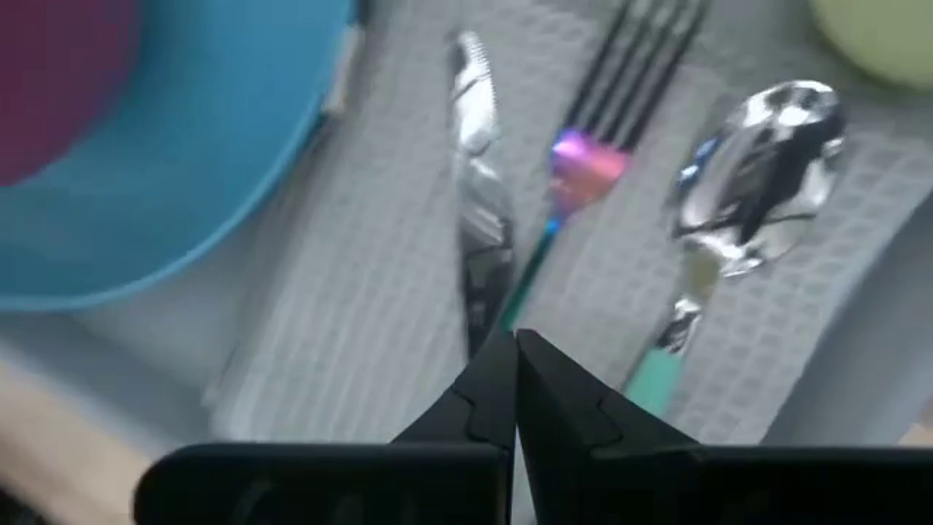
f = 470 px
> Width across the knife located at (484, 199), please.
approximately 1.7 centimetres
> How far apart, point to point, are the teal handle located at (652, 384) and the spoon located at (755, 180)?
approximately 7.1 centimetres
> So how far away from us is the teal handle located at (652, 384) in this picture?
approximately 15.2 centimetres
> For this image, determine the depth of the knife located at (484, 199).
approximately 15.5 centimetres
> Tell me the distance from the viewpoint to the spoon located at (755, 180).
approximately 14.1 centimetres
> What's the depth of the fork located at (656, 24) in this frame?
approximately 14.8 centimetres
